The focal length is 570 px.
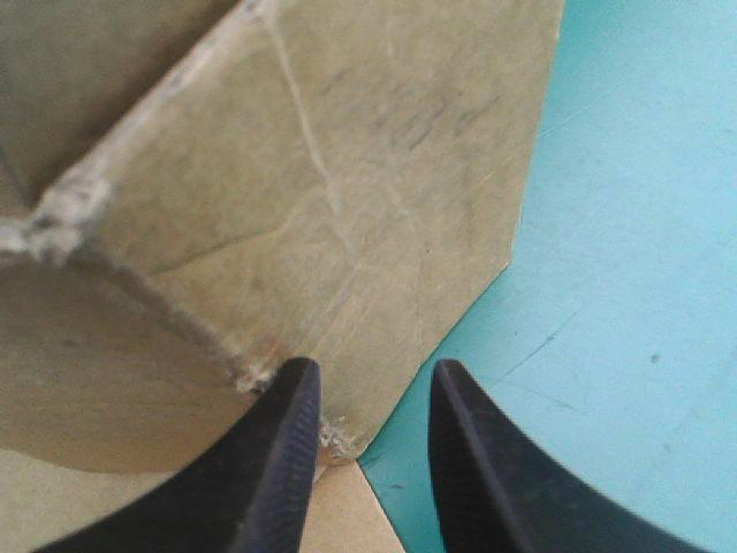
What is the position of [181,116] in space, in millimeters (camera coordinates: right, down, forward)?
(-22, -16, 69)

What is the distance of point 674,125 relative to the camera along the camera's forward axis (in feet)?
0.834

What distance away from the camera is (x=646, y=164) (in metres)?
0.250

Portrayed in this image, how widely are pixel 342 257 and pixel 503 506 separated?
0.197 feet

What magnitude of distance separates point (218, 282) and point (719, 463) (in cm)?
20.1

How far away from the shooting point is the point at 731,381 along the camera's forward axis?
0.213 metres

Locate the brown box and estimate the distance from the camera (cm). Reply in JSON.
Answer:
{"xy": [347, 173], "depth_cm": 10.1}

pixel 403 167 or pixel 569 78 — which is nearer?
pixel 403 167

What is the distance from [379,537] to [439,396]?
12.7cm

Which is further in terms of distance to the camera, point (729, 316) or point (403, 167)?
point (729, 316)

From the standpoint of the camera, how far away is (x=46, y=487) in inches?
9.13

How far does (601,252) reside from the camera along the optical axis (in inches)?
9.38

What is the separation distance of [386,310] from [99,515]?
15.8cm

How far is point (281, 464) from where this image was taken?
0.081 meters

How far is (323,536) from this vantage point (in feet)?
0.684

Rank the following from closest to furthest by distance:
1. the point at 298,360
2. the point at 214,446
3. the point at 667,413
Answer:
the point at 214,446
the point at 298,360
the point at 667,413

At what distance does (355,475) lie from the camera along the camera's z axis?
217 millimetres

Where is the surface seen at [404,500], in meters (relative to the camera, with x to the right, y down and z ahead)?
(0.014, 0.093, 0.213)
